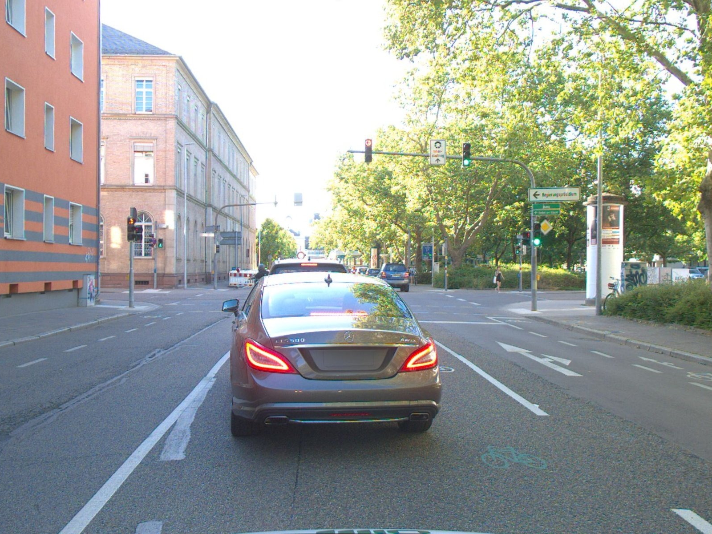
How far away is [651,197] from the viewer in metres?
18.2

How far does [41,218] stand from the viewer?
70.2ft

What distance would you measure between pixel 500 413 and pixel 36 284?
17.3 metres

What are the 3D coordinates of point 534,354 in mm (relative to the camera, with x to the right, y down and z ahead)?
(3239, 1517, 13196)

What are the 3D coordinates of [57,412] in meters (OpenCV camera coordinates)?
(-3.25, 1.51, 7.73)

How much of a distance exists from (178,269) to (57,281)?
2250 centimetres

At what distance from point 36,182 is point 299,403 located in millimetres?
18167

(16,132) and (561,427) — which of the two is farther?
(16,132)

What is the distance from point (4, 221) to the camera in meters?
17.3

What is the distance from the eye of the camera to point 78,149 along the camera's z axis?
25.1 m

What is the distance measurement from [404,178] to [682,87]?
40.9m

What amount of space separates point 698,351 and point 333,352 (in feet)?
34.0

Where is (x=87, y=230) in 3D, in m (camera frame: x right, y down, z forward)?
(-9.69, -1.26, 25.65)

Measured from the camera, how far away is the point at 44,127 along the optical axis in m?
21.6

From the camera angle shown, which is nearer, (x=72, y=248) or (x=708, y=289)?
(x=708, y=289)

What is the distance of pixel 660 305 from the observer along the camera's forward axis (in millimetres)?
19226

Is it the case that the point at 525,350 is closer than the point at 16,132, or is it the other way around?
the point at 525,350

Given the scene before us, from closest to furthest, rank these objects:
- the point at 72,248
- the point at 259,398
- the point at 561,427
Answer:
the point at 259,398 → the point at 561,427 → the point at 72,248

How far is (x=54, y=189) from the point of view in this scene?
22.5m

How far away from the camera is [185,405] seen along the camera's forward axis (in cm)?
800

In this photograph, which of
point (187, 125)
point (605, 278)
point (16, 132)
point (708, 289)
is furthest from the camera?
point (187, 125)

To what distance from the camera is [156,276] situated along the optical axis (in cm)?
4349

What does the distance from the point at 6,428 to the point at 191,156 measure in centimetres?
4423
